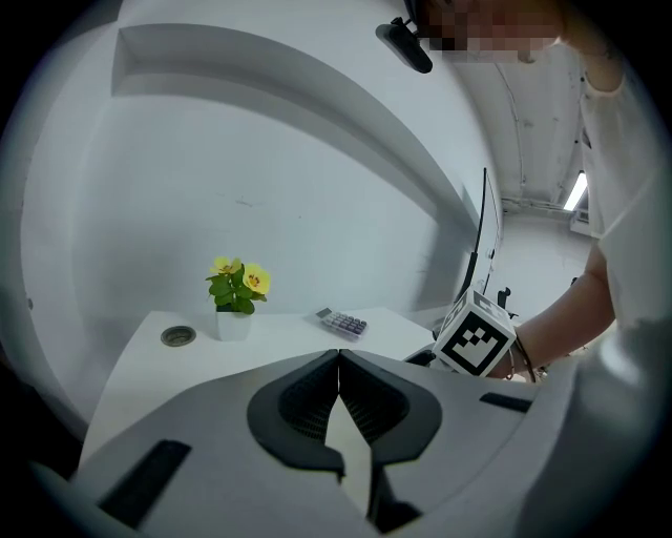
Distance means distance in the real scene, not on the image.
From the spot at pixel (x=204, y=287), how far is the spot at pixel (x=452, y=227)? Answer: A straight line from the spot at pixel (x=204, y=287) to the spot at pixel (x=452, y=227) would be 167.7 cm long.
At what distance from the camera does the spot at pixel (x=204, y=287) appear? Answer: The z-distance from the camera to the spot at pixel (x=204, y=287) is 38.4 cm.
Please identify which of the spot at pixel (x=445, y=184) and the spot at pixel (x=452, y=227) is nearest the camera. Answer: Comparing the spot at pixel (x=445, y=184) and the spot at pixel (x=452, y=227), the smaller distance from the camera belongs to the spot at pixel (x=445, y=184).
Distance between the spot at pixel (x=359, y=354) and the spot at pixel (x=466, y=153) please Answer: The spot at pixel (x=466, y=153) lies at a distance from the spot at pixel (x=359, y=354) of about 156.0 cm.
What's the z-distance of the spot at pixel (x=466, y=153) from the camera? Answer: The camera is separated from the spot at pixel (x=466, y=153) by 85.4 cm.
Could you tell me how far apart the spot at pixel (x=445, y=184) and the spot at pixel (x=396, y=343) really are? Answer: Measured in 3D, the distance from the spot at pixel (x=445, y=184) to the spot at pixel (x=396, y=343) is 91.0 cm.
